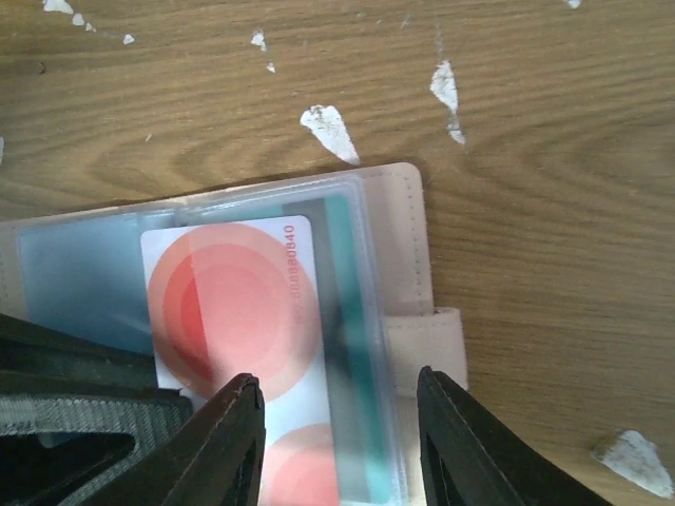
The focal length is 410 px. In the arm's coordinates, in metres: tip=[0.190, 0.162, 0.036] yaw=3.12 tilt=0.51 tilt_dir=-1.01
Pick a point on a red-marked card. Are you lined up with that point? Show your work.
Red-marked card: pixel (233, 303)
Going straight down, the gripper lands at: (359, 373)
Offset right in the image ≈ -0.036 m
Offset up in the image ≈ 0.018 m
Image right, in the arm's axes = (cos(yaw), sin(yaw)) = (cos(3.12), sin(3.12)) = (-1.000, 0.022)
Image up, in the arm's axes = (-sin(yaw), cos(yaw)) = (-0.022, -1.000)
Move = offset right * image right + offset up * image up = -0.036 * (-1.000, 0.022) + 0.018 * (-0.022, -1.000) = (0.036, -0.019) m
New position = tip + move = (0.190, 0.162) + (0.036, -0.019) = (0.226, 0.143) m
Distance to move = sqrt(0.036^2 + (-0.019)^2) = 0.041 m
Lined up (within 0.02 m)? 0.041 >= 0.02, so no
